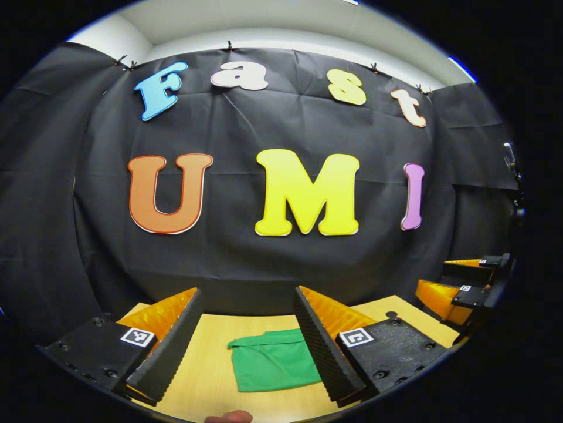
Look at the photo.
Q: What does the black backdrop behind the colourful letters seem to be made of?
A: It seems to be made of fabric, with creases and wrinkles showing.
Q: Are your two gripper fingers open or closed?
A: They are open, with a wide gap between them.
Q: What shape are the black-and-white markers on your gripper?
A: Square
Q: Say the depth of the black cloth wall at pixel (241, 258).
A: Close to 51.9 centimeters.
